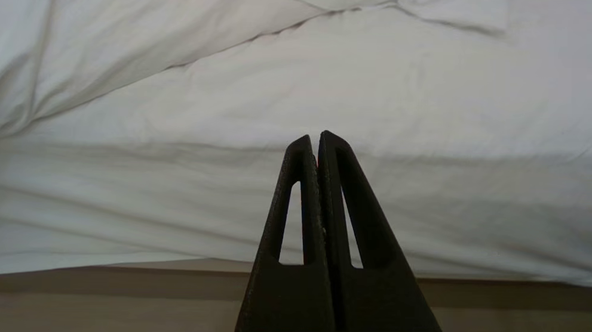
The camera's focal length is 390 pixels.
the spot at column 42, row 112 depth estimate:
40 cm
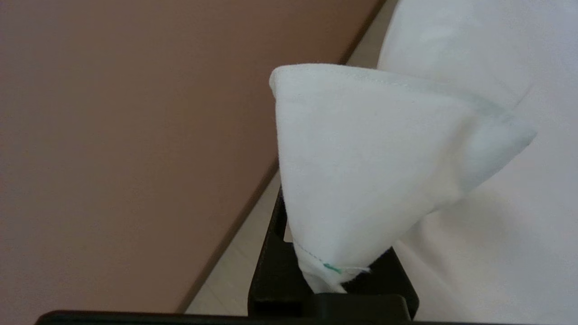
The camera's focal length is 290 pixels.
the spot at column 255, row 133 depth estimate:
107 cm
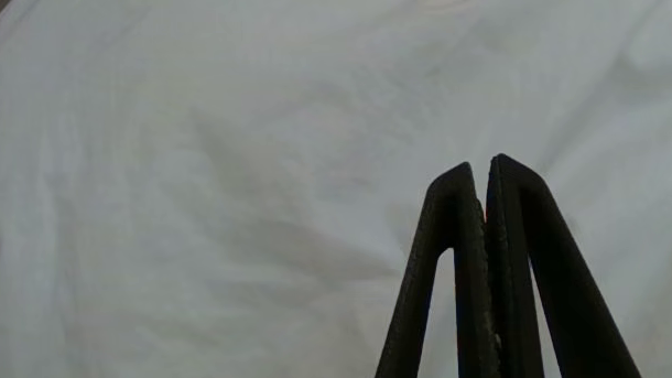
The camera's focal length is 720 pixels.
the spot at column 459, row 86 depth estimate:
28 cm
